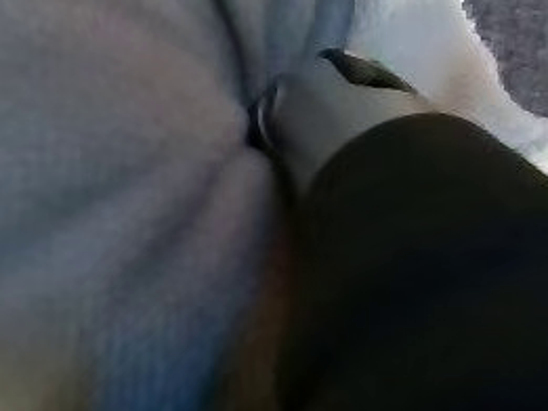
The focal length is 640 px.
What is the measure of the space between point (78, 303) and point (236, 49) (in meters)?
0.040

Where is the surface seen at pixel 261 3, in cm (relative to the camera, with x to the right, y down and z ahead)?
(-0.2, -2.8, 8.6)

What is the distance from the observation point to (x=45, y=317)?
65 millimetres

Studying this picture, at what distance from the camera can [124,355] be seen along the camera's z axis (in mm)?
68

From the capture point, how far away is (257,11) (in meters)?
0.086

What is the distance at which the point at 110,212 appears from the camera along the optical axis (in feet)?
0.225

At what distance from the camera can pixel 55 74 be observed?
65mm

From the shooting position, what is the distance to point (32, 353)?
0.065 meters

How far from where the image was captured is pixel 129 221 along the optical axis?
69 millimetres

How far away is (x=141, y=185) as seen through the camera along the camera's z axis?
7.1 centimetres

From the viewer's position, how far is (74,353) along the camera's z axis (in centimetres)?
6.6

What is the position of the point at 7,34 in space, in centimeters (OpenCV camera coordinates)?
(-2.7, -1.7, 6.2)

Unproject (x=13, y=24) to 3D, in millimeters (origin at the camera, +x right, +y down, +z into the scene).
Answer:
(-27, -19, 62)
